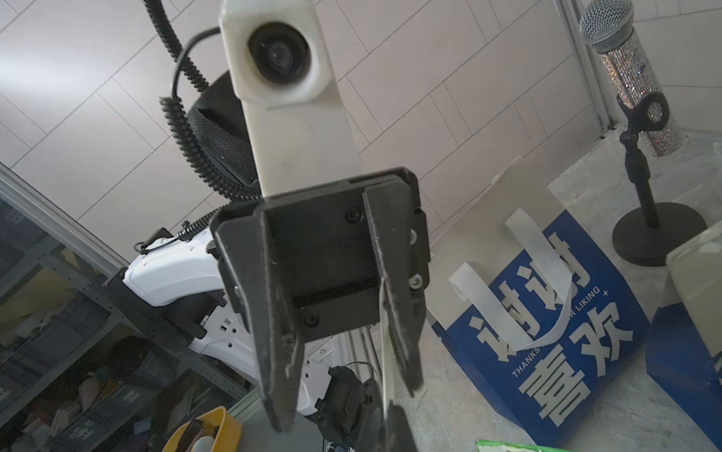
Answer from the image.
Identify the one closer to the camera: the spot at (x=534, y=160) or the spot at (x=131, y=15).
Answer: spot at (x=131, y=15)
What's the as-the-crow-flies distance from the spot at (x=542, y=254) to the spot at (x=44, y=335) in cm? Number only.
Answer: 230.7
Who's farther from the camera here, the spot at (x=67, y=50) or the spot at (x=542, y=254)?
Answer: spot at (x=67, y=50)
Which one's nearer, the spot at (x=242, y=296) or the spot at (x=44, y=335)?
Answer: spot at (x=242, y=296)
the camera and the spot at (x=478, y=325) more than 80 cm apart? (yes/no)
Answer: no
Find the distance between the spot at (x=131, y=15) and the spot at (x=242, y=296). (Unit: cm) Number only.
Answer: 68.8
